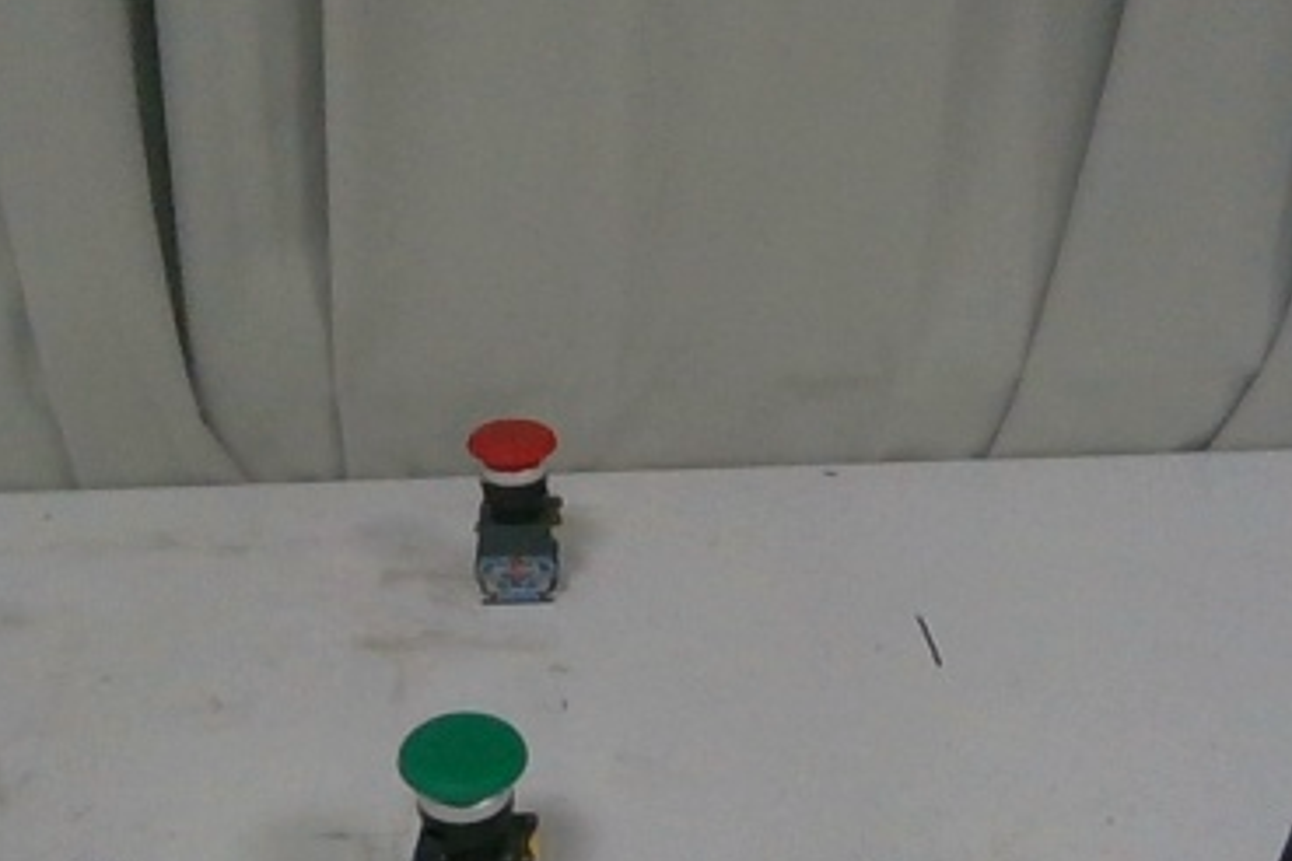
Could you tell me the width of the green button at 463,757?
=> The green button at 463,757: about 3.8 cm.
